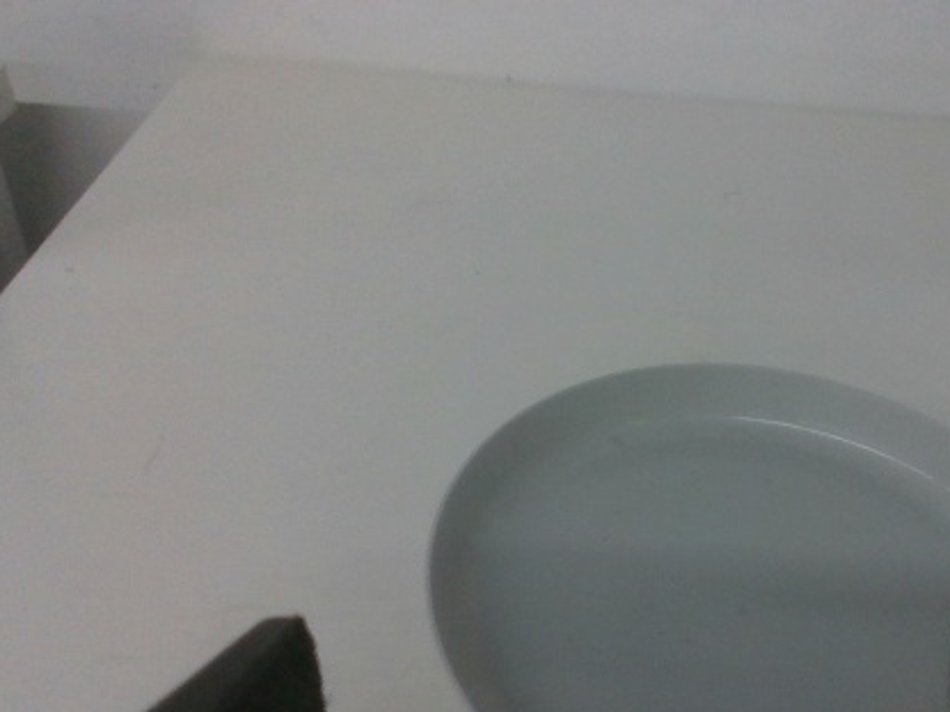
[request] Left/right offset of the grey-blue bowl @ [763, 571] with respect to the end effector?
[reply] right: 3.9 centimetres
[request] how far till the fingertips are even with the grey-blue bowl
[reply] 16.2 centimetres
